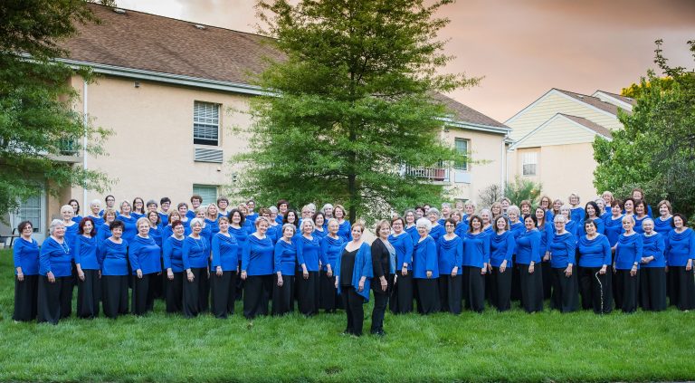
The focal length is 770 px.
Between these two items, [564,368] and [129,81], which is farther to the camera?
[129,81]

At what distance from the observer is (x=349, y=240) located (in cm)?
1481

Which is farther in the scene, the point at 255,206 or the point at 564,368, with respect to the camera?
the point at 255,206

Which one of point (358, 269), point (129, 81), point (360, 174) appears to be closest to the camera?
point (358, 269)

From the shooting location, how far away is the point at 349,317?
12188 millimetres

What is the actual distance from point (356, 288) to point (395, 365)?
6.23 feet

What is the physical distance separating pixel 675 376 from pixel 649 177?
19015mm

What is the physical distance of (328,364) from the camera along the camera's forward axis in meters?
10.1

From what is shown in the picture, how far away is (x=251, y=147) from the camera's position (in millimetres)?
20609

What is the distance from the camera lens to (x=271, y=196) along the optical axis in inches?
768

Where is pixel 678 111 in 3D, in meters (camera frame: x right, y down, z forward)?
(7.80, -1.88, 18.14)

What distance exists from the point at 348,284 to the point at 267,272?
2.19 metres

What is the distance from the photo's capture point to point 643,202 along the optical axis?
15.0 m

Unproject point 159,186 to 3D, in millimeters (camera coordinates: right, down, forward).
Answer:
(-6295, -182, 25781)

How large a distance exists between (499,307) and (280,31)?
30.8ft

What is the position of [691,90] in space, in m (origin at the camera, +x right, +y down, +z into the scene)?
(8.05, -2.37, 17.98)

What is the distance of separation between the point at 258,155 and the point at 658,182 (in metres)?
13.3

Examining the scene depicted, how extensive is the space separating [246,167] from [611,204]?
1051 centimetres

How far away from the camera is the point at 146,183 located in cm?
2541

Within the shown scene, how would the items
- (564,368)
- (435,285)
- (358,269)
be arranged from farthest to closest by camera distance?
(435,285) → (358,269) → (564,368)

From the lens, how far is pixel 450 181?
35.7 meters

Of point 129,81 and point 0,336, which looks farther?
point 129,81

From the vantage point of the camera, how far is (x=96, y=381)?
9.55 m
